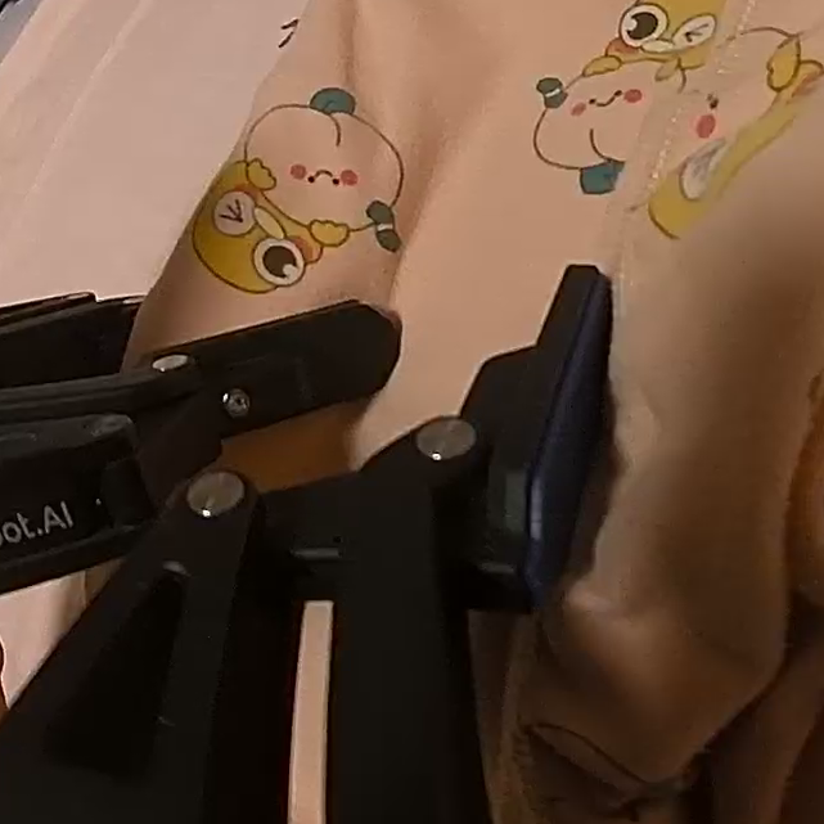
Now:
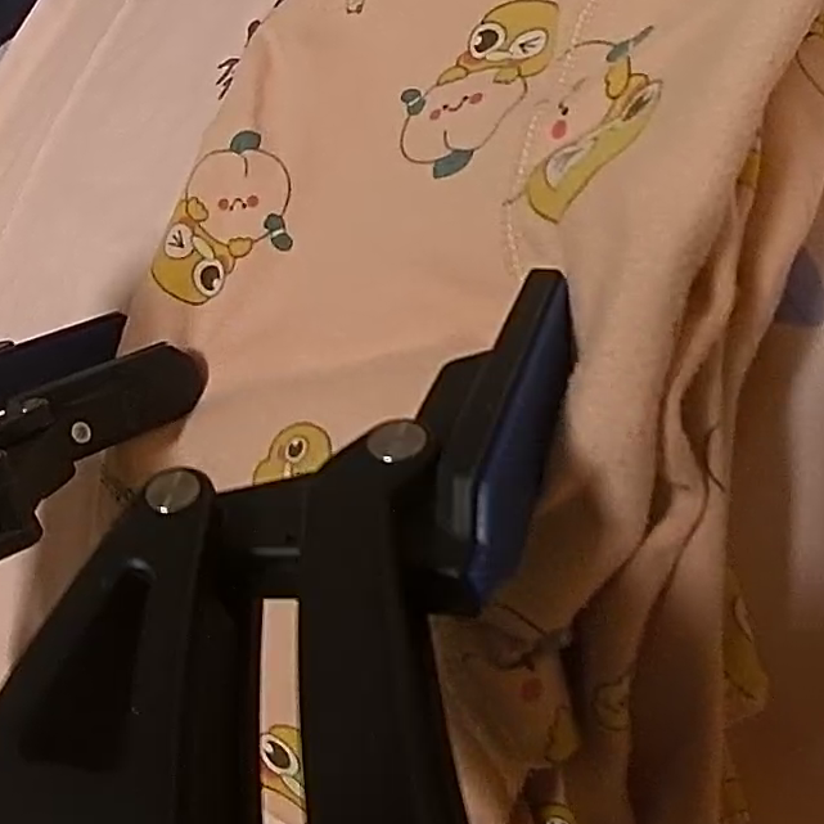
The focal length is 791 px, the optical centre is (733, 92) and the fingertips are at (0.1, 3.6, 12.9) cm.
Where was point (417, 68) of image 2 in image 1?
[558, 55]
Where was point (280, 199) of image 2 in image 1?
[390, 185]
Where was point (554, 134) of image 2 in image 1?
[699, 131]
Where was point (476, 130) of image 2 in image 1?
[629, 133]
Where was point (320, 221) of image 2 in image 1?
[442, 223]
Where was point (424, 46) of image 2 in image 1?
[569, 30]
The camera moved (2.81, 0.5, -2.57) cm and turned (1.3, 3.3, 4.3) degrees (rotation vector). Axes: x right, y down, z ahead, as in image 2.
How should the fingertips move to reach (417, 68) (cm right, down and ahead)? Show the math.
Same point in image 1: (558, 55)
Lens distortion: too large to triangulate
Estimated depth ≈ 18.3 cm
Right of the camera ≈ -7.8 cm
Down from the camera ≈ -0.6 cm
Offset = (right, down, depth) − fingertips = (-7.8, -0.6, 18.3) − (0.1, 3.6, 12.9) = (-7.9, -4.2, 5.4) cm
Would the fingertips close on that exact spot? no
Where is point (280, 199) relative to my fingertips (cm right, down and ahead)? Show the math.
Same point in image 1: (390, 185)
Lens distortion: too large to triangulate
Estimated depth ≈ 17.1 cm
Right of the camera ≈ -11.2 cm
Down from the camera ≈ 2.6 cm
Offset = (right, down, depth) − fingertips = (-11.2, 2.6, 17.1) − (0.1, 3.6, 12.9) = (-11.3, -1.0, 4.2) cm
Would the fingertips close on that exact spot? no
